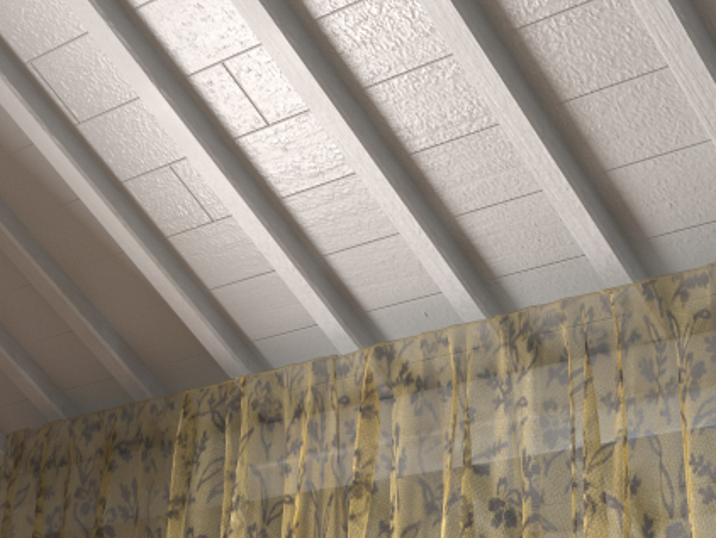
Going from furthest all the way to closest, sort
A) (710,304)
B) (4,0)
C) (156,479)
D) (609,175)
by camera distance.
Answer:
(156,479) → (710,304) → (4,0) → (609,175)

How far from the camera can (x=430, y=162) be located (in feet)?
11.9

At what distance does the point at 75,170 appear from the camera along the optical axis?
13.2 ft

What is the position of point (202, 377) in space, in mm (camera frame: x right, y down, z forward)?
(-474, 331, 4566)

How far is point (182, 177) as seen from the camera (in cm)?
400

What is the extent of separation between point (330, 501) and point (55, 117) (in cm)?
834

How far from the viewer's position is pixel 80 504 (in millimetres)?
15064

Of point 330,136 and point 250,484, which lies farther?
point 250,484

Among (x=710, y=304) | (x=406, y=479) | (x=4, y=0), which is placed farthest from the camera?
(x=406, y=479)

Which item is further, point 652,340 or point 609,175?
point 652,340

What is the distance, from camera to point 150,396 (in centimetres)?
462

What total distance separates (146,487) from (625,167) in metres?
11.7

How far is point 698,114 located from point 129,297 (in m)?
1.90

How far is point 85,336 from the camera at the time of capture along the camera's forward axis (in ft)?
14.9

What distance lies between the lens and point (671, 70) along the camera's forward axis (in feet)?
10.6

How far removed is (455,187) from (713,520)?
847 cm

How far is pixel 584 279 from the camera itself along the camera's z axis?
3.71m

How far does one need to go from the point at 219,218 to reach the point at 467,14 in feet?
3.55

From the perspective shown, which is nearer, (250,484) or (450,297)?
(450,297)

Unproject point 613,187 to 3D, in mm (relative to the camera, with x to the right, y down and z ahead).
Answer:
(585, -186, 3485)

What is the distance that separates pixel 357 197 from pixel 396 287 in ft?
0.99

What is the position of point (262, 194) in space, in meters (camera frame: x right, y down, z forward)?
(-0.25, -0.19, 3.92)

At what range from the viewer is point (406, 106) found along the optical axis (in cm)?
355
